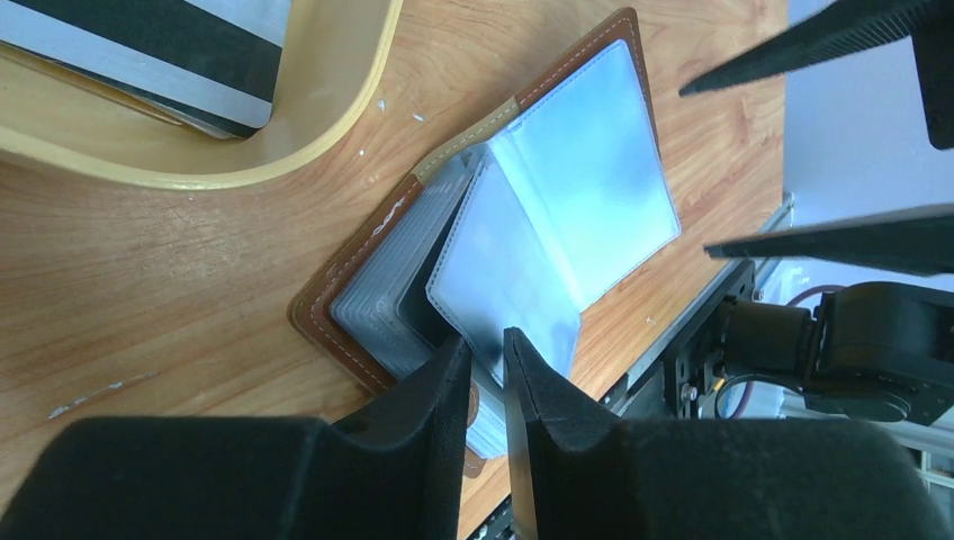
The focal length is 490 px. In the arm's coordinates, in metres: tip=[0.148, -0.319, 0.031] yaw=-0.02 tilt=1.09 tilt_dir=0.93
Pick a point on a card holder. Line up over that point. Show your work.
Card holder: pixel (309, 309)
Where the gripper would land: (483, 335)
Offset right in the image ≈ -0.044 m
Offset up in the image ≈ 0.009 m
Image right, in the arm's axes = (cos(yaw), sin(yaw)) = (cos(-0.02), sin(-0.02)) = (1.000, -0.020)
Image up, in the arm's axes = (-sin(yaw), cos(yaw)) = (0.020, 1.000)
Move = offset right * image right + offset up * image up = -0.044 * (1.000, -0.020) + 0.009 * (0.020, 1.000) = (-0.044, 0.010) m
Target = tip + move = (0.148, -0.319) + (-0.044, 0.010) = (0.104, -0.309) m
Length of the move = sqrt((-0.044)^2 + 0.010^2) = 0.045 m
Lined up before moving (within 0.02 m)? 0.045 >= 0.02, so no
